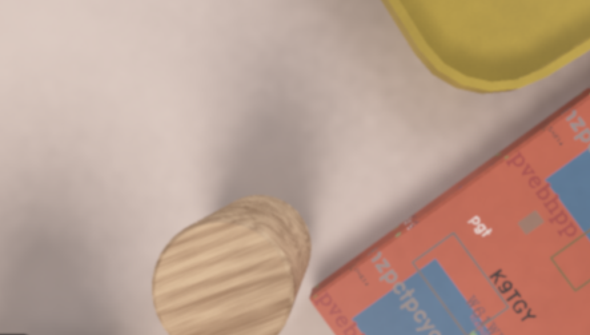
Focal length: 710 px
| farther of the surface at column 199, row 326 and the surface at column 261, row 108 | surface at column 261, row 108 |
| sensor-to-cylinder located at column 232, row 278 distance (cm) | 20 |
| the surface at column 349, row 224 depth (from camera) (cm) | 27 |
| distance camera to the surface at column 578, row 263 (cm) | 24 |
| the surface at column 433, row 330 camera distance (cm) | 25 |
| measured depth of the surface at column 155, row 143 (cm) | 27 |
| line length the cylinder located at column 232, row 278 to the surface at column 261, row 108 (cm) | 9 |
